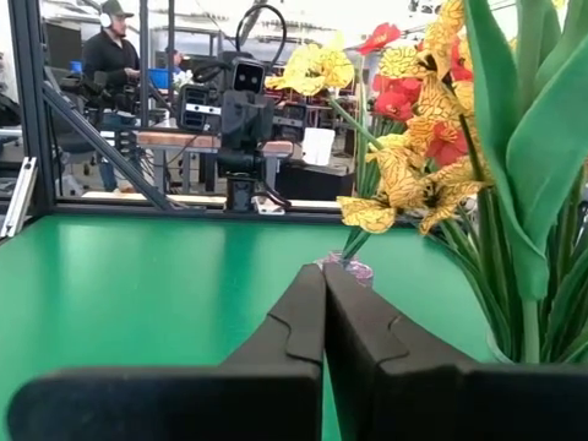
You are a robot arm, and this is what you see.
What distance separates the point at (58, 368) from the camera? 34.2 centimetres
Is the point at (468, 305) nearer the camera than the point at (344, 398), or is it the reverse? the point at (344, 398)
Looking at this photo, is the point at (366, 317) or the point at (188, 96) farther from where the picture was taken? the point at (188, 96)
